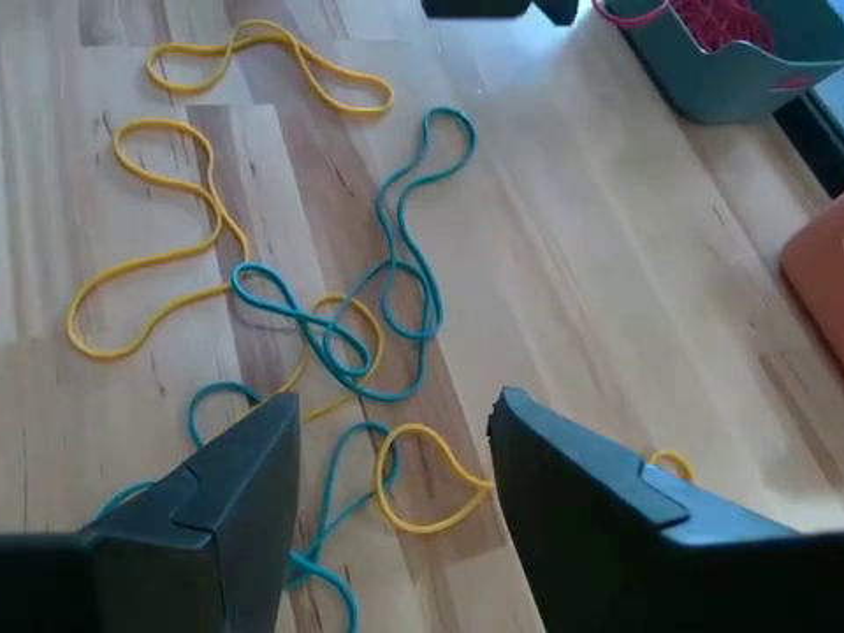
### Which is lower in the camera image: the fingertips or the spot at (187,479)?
The spot at (187,479) is lower in the camera image.

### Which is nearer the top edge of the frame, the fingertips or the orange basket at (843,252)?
The orange basket at (843,252) is closer to the top edge than the fingertips.

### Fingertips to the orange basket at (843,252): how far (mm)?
Something like 311 millimetres.

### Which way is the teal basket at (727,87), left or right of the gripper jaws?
Right for the teal basket at (727,87).

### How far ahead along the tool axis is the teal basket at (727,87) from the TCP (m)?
The teal basket at (727,87) is 0.28 metres ahead.

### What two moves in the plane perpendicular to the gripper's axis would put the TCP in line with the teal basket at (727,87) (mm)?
It's 219 millimetres to the right and 65 millimetres up.

